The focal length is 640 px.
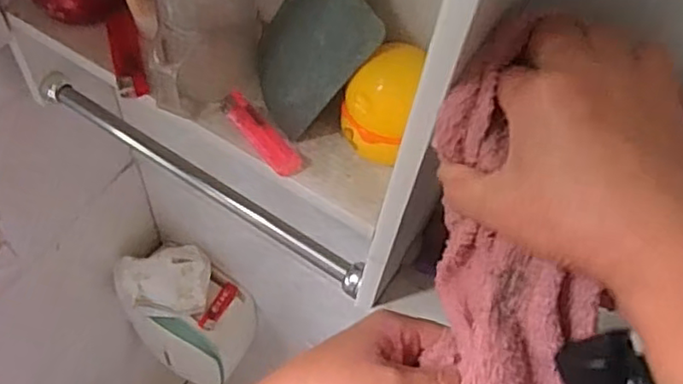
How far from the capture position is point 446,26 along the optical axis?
0.278 metres

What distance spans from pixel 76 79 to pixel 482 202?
48.4 centimetres

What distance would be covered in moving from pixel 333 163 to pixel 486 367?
0.613 ft

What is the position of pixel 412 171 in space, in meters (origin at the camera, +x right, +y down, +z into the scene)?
(0.040, -0.012, 0.364)

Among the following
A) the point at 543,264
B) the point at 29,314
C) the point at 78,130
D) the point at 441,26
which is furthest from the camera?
the point at 29,314

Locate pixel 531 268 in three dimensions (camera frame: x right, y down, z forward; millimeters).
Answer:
(95, 38, 324)

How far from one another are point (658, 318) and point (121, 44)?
421mm

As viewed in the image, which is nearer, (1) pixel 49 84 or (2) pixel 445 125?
(2) pixel 445 125

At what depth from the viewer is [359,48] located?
410 mm

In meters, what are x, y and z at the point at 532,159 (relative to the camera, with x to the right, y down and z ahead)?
(0.080, -0.014, 0.271)

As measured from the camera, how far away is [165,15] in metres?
0.429

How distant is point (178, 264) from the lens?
940 millimetres

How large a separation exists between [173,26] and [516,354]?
301 millimetres

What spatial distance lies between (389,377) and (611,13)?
22.6 centimetres

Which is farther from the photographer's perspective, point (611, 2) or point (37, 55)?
point (37, 55)

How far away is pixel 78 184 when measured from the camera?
0.798 meters

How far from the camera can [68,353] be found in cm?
99.4

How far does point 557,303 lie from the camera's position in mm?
329

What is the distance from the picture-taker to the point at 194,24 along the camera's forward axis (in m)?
0.428

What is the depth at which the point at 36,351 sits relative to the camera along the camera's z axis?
2.953 ft

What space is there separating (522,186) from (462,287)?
106 mm

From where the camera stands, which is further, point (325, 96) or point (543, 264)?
point (325, 96)

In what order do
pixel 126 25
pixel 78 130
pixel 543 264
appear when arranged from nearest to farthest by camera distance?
pixel 543 264, pixel 126 25, pixel 78 130
